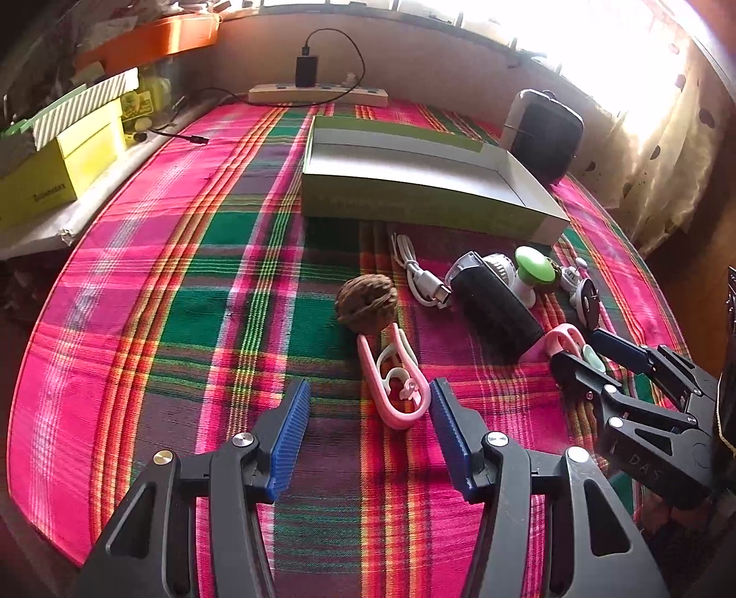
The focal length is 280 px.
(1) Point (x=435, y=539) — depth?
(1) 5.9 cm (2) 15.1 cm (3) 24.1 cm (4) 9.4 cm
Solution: 4
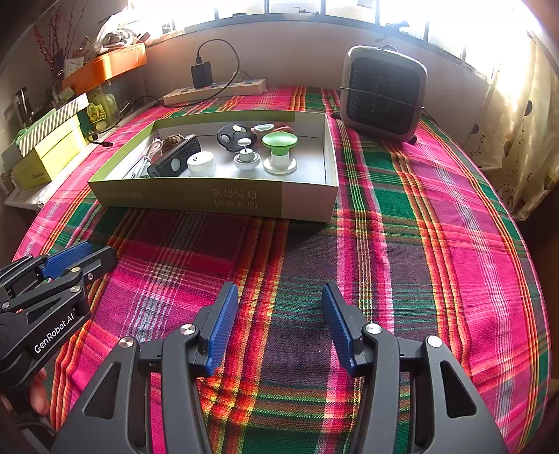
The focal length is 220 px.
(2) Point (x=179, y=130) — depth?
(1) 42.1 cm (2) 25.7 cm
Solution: 2
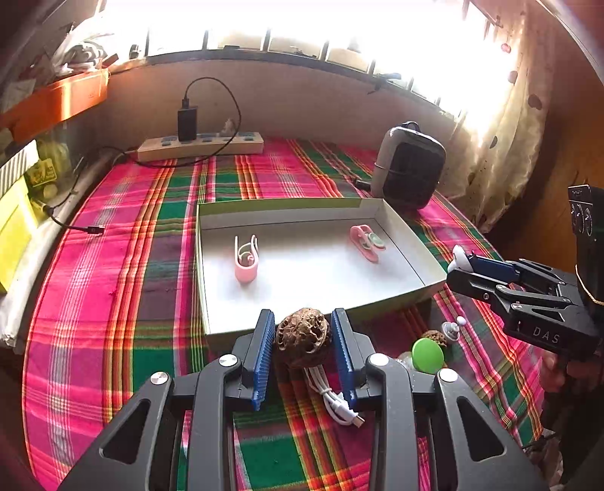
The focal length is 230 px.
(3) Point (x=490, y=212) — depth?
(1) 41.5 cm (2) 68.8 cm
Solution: 2
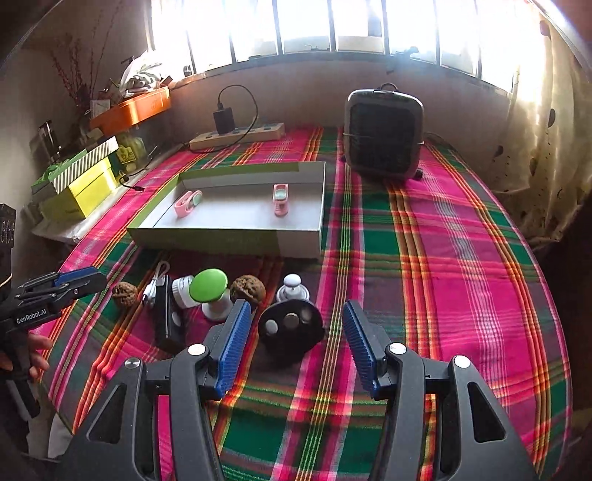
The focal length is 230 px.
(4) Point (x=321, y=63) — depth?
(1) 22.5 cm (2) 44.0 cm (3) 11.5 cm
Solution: 2
